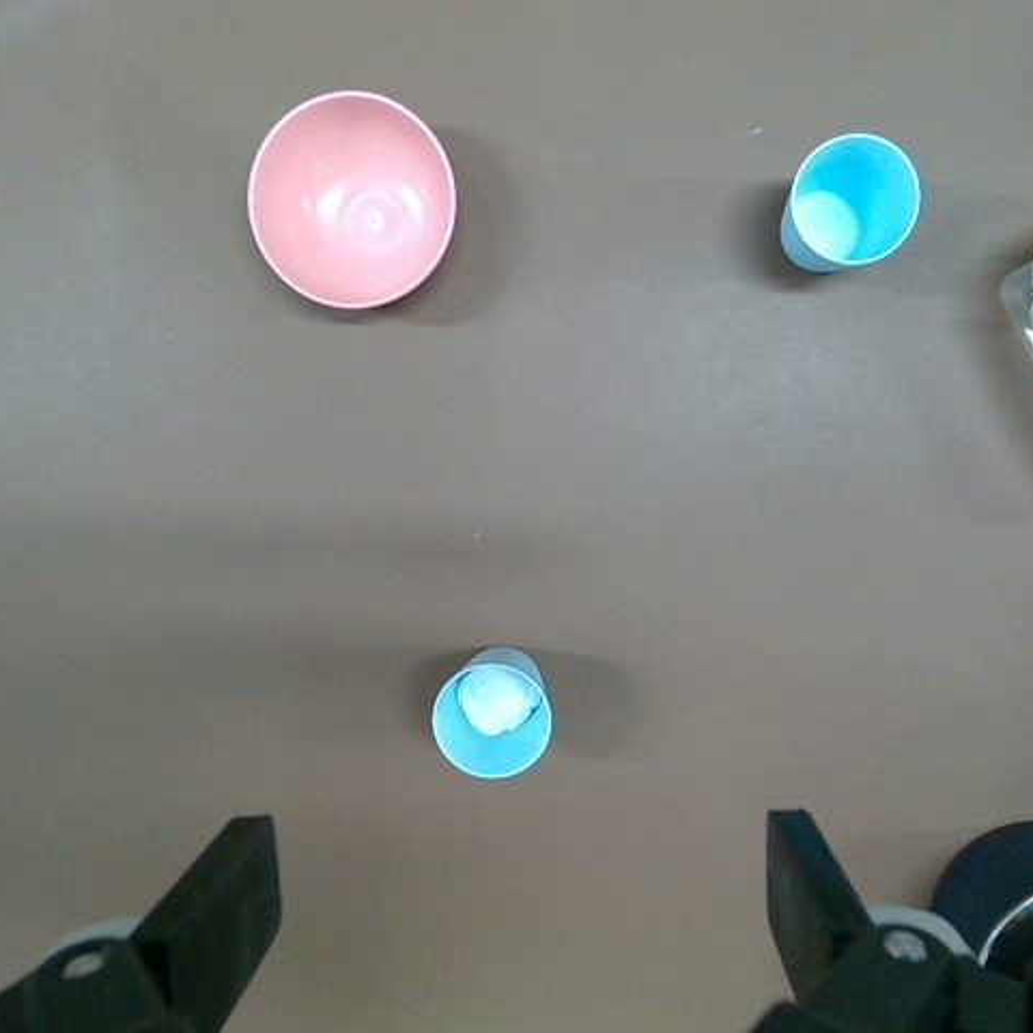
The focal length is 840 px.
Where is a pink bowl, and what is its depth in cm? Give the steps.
Location: (351, 181)
Edge pixels: (351, 91), (351, 306)
Size in the image = 306 − 91 = 215 px
True size ≈ 13.4 cm
Distance from the camera = focal length × true size / size in the image = 840 × 13.4 / 215 = 52.4 cm
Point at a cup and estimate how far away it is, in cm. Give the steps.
Location: (855, 192)
Edge pixels: (851, 134), (851, 265)
Size in the image = 265 − 134 = 131 px
True size ≈ 8.5 cm
Distance from the camera = focal length × true size / size in the image = 840 × 8.5 / 131 = 54.5 cm
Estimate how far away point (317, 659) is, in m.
0.617
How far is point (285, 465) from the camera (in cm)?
60.2
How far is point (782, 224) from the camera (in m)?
0.557
